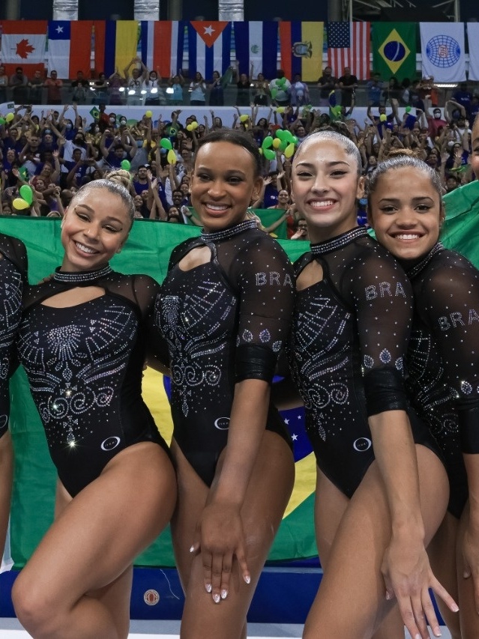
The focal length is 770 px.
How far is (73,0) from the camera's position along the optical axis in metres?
21.9

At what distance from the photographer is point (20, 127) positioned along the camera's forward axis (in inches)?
500

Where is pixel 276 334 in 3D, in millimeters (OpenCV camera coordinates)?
(110, 45, 2289)

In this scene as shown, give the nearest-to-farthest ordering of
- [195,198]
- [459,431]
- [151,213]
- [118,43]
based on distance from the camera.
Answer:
1. [459,431]
2. [195,198]
3. [151,213]
4. [118,43]

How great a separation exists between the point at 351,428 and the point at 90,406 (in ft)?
2.77

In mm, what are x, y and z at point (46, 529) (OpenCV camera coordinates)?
(-943, 1024, 3740)

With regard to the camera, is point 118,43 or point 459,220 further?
point 118,43

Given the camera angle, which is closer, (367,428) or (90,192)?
(367,428)

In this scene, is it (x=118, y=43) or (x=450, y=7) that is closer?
(x=118, y=43)

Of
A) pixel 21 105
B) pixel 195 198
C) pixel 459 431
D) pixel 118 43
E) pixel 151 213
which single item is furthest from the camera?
pixel 118 43

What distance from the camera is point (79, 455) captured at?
8.11ft

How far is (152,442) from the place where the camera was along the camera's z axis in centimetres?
250

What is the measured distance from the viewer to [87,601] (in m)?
2.23

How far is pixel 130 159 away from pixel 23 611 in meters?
10.5

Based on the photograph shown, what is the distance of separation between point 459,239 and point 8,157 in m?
9.39

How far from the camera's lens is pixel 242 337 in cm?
230

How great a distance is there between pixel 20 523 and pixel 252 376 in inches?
81.0

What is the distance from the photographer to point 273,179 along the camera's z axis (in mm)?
8414

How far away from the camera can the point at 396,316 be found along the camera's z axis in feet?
7.07

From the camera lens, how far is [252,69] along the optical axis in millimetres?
18109

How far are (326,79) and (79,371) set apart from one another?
1575 centimetres

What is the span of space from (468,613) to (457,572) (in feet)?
0.38

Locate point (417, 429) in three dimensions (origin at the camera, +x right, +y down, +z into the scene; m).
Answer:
(0.51, 0.32, 2.21)
